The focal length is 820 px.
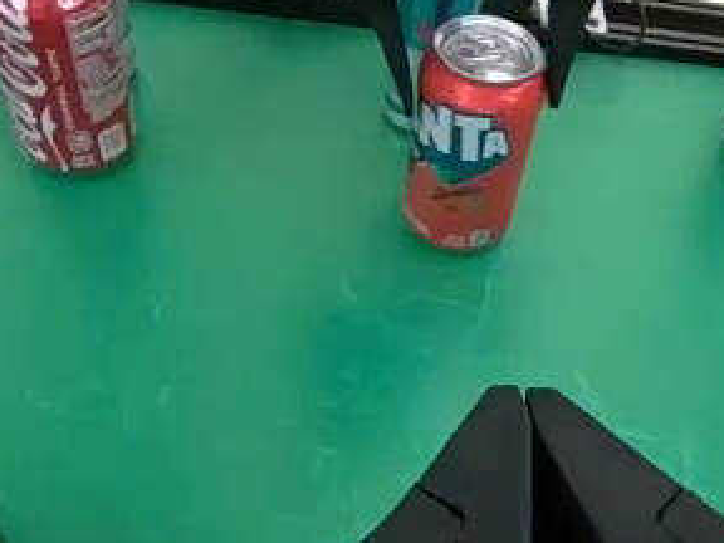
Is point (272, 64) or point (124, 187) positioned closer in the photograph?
point (124, 187)

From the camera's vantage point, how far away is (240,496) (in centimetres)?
36.9

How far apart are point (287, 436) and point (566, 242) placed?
0.685 ft

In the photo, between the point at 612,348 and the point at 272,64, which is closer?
the point at 612,348

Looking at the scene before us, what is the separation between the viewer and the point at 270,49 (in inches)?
23.36

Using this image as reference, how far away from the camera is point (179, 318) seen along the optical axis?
1.423 ft

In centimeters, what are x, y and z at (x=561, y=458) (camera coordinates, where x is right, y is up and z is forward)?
(2.0, -1.9, 8.0)

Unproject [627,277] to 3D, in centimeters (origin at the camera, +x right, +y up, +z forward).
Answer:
(15.8, -0.4, 47.1)

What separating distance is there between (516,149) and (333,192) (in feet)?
0.427

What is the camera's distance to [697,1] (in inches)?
25.53

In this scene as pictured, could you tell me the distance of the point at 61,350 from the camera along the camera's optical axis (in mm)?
417

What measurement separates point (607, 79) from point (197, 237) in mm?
329

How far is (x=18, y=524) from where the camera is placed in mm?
358

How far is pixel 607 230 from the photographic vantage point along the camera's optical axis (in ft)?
1.628

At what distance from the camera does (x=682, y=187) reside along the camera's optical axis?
1.729ft

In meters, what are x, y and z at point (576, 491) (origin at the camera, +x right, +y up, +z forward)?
(0.020, -0.020, 0.073)

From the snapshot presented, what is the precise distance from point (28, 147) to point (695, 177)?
16.38 inches

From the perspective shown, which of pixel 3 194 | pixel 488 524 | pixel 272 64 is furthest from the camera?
pixel 272 64

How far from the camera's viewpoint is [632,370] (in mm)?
427

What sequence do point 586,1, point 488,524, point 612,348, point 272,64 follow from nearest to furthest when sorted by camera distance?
point 488,524, point 586,1, point 612,348, point 272,64

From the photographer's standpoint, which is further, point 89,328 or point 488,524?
point 89,328

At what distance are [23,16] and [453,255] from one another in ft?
0.826

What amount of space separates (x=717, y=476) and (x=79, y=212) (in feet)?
1.224
